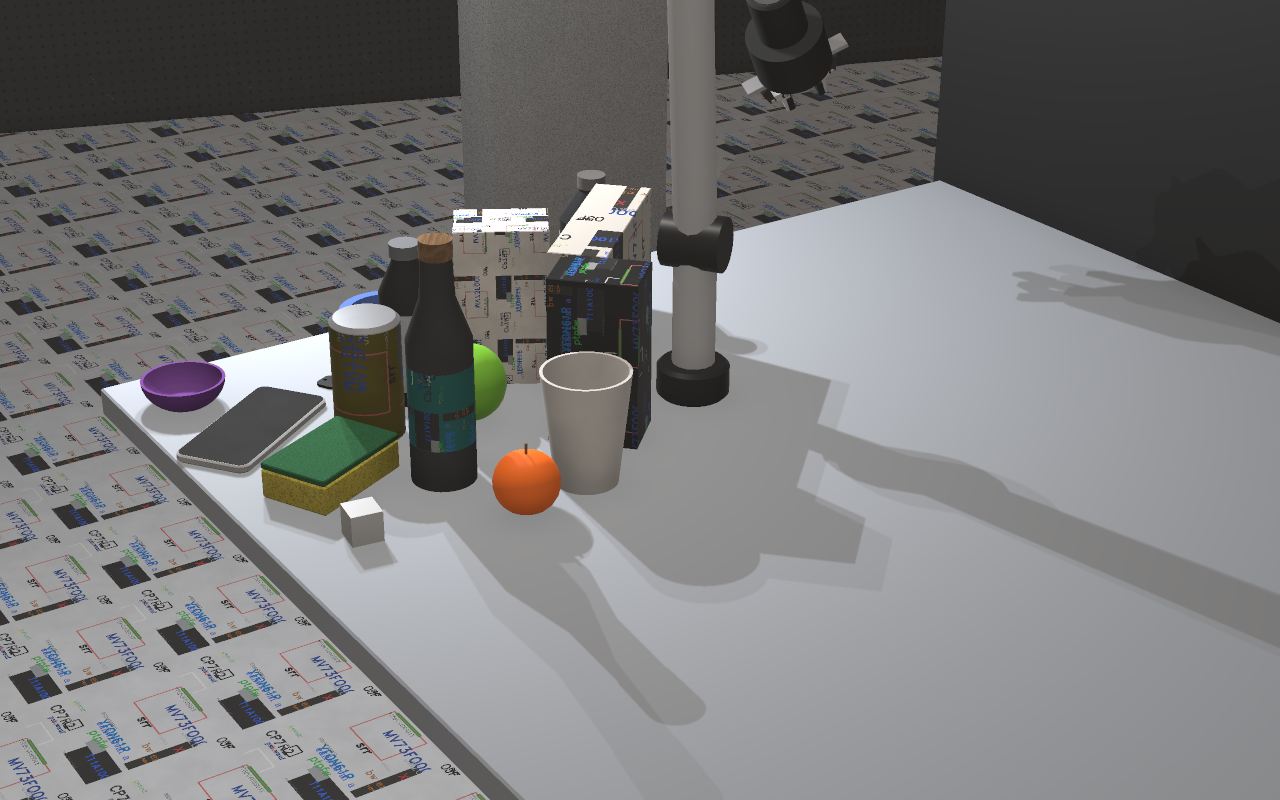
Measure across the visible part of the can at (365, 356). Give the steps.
True size ≈ 11.2 cm
Edge pixels: (363, 304), (369, 424)
Apparent size = √((369 − 363)² + (424 − 304)²) = 120 px
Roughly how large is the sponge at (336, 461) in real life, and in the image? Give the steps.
True size ≈ 12.2 cm
Edge pixels: (275, 499), (388, 430)
Apparent size = √((388 − 275)² + (499 − 430)²) = 132 px
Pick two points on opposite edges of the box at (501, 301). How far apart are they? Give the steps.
True size ≈ 15.4 cm
Edge pixels: (500, 209), (503, 365)
Apparent size = √((503 − 500)² + (365 − 209)²) = 156 px
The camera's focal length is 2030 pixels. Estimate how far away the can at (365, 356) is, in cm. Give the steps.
Distance from the camera = focal length × true size / apparent size = 2030 × 11.2 / 120 = 189.5 cm
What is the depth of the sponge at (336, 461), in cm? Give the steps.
Distance from the camera = focal length × true size / apparent size = 2030 × 12.2 / 132 = 187.6 cm
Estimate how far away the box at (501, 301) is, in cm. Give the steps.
Distance from the camera = focal length × true size / apparent size = 2030 × 15.4 / 156 = 200.4 cm
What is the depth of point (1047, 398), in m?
1.998
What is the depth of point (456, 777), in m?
2.724
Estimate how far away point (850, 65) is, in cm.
572.5
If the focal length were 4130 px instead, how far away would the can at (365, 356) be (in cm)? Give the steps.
Distance from the camera = focal length × true size / apparent size = 4130 × 11.2 / 120 = 385.5 cm
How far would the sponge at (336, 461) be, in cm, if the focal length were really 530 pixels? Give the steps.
Distance from the camera = focal length × true size / apparent size = 530 × 12.2 / 132 = 49.0 cm
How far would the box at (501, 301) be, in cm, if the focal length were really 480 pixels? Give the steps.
Distance from the camera = focal length × true size / apparent size = 480 × 15.4 / 156 = 47.4 cm
